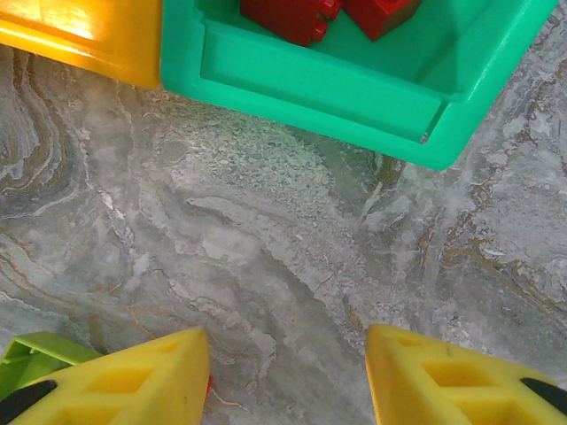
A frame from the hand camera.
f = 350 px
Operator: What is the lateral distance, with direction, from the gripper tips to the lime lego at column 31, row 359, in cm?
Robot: 8.9 cm left
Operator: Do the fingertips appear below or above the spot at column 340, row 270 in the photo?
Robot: below
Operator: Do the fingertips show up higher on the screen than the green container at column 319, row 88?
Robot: no
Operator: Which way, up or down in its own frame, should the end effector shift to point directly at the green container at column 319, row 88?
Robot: up
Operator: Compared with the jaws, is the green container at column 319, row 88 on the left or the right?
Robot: right
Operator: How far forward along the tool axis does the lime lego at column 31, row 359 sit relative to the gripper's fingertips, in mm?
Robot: approximately 17 mm
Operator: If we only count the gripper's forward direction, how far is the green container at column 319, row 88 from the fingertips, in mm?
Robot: approximately 66 mm
